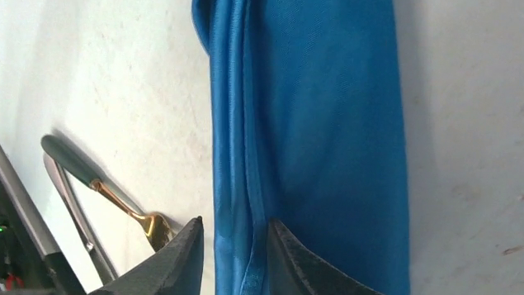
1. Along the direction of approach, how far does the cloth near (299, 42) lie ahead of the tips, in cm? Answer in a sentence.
The remaining forward travel before the fingers are even with the cloth near (299, 42) is 5.3 cm.
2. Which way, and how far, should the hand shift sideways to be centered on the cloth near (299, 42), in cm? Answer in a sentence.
To line the gripper up with the cloth near (299, 42), it needs to move 2.7 cm right.
